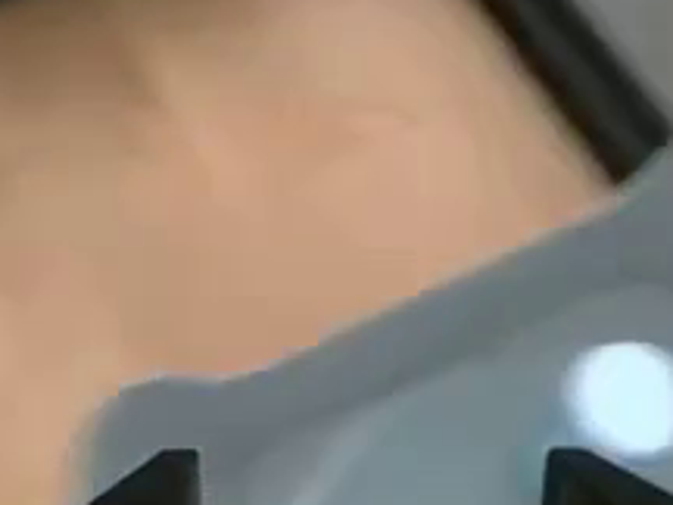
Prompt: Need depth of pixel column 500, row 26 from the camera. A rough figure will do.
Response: 35 cm.

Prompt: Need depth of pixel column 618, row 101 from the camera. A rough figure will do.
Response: 32 cm.

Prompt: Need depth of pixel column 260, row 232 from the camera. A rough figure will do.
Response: 31 cm.

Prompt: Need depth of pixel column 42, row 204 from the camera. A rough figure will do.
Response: 31 cm.

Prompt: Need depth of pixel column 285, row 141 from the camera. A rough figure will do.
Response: 32 cm.

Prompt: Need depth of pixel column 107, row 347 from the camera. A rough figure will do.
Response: 29 cm.

